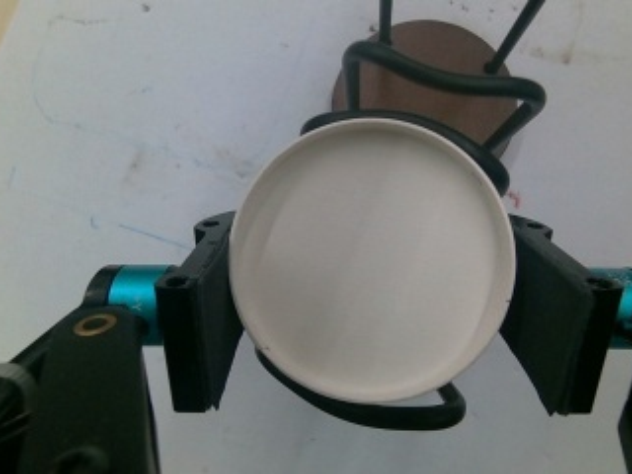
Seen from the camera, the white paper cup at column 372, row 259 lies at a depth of 7.3 cm.
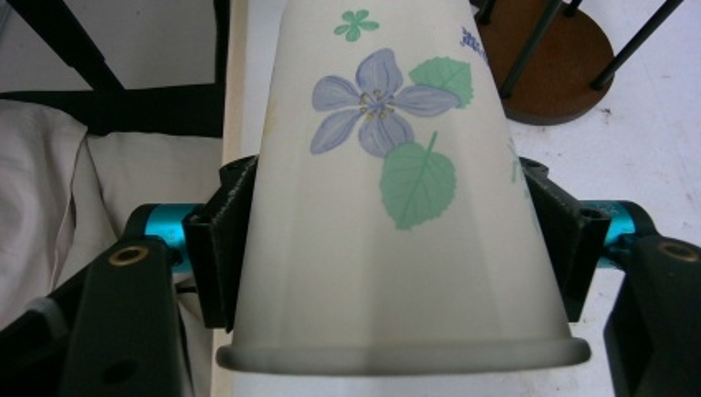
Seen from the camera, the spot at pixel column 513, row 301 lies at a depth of 6.5 cm.
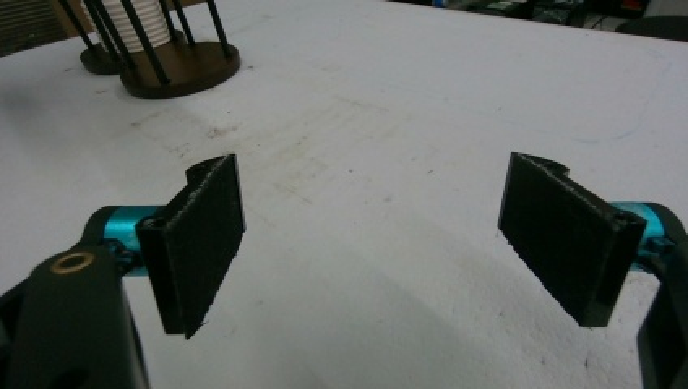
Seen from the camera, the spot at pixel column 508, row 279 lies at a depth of 14.1 cm.
